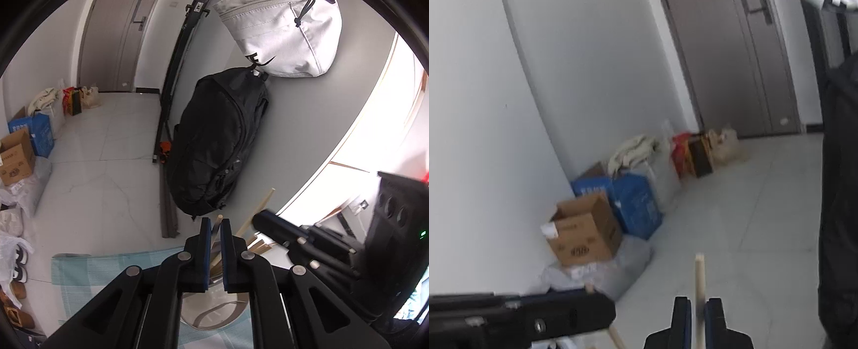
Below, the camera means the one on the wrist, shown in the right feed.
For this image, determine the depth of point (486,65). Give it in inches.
43 in
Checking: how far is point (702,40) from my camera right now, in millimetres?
2231 mm
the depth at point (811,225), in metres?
1.10 m
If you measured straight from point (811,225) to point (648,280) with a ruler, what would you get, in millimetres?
709 mm
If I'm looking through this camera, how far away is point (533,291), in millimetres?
1170 mm
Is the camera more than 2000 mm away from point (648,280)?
no
